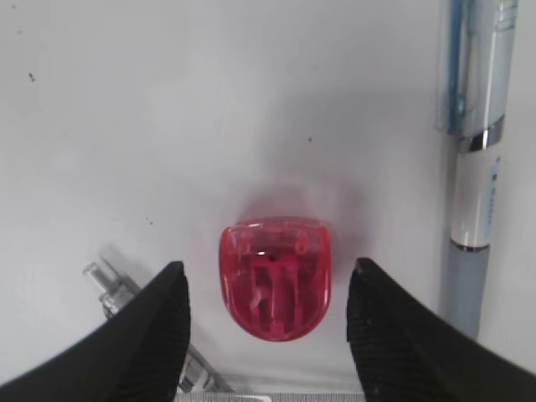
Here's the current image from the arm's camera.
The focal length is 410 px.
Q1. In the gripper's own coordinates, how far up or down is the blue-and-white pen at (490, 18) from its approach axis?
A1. Up: 2.7 in.

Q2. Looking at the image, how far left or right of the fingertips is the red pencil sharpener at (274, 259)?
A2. Right: 0.1 in.

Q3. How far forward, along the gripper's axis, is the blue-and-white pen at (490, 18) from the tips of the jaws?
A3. 0.5 in.

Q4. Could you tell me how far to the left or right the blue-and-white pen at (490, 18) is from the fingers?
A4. Right: 2.3 in.

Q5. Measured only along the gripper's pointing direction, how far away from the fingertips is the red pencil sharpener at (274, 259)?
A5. 0.4 in.

